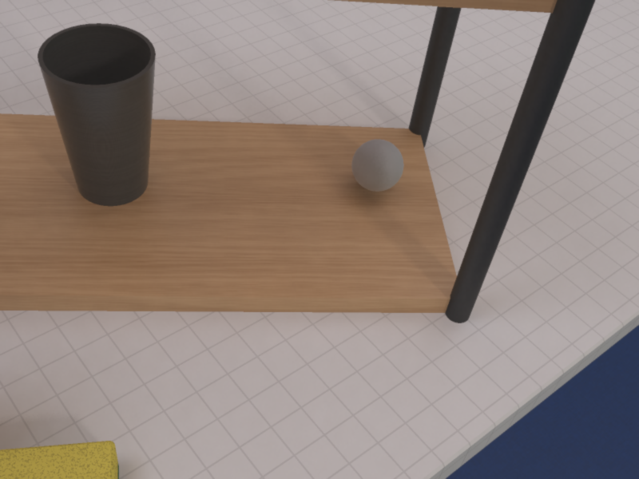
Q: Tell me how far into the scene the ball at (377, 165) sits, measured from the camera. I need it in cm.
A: 57.2 cm.
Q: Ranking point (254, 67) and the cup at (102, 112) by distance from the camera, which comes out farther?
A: Point (254, 67).
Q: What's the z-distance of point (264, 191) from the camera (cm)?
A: 58.8 cm.
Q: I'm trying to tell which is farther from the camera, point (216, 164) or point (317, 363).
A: Point (216, 164).
